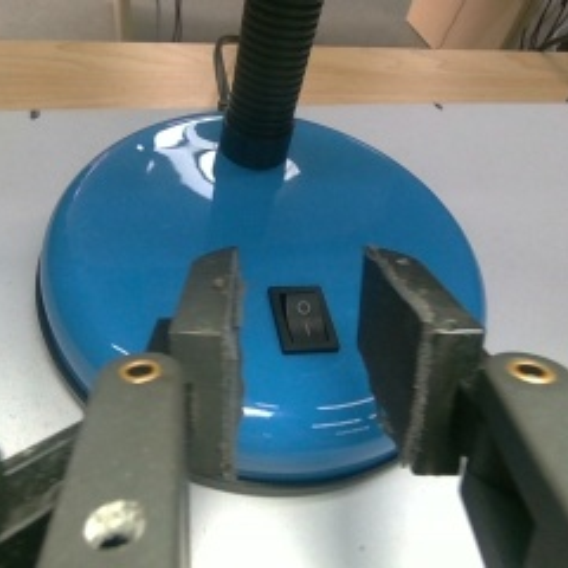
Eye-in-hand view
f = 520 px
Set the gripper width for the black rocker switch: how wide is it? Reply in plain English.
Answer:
1.4 cm
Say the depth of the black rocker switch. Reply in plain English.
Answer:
I'd estimate 13.5 cm.
